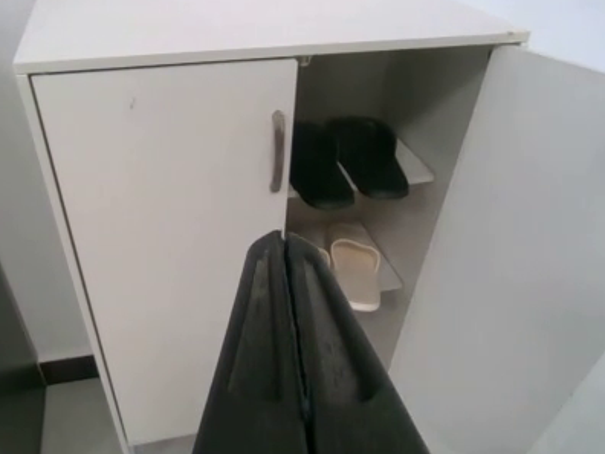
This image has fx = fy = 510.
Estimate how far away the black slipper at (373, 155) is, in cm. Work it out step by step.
Physical span ≈ 7.7 cm
Endpoints: (342, 167), (394, 149)
Span in the image = √((394 − 342)² + (167 − 149)²) = 55 px
Distance from the camera = focal length × physical span ÷ span in the image = 510 × 7.7 ÷ 55 = 71.4 cm
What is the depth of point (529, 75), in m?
0.505
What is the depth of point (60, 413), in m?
1.007
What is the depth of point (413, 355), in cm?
80.6
